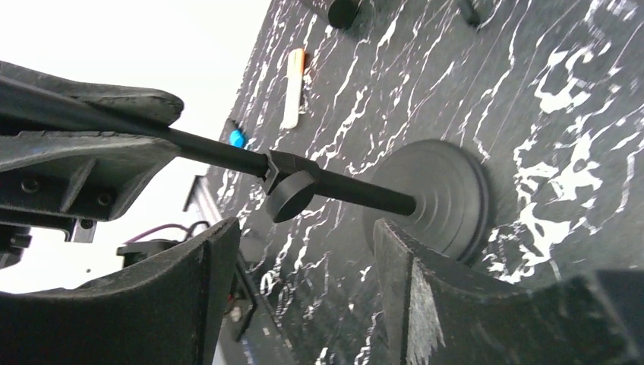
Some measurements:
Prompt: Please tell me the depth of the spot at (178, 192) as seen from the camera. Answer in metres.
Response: about 0.735 m

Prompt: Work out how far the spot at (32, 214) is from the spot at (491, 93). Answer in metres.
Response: about 0.293 m

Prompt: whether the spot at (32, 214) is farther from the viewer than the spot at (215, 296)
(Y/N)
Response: Y

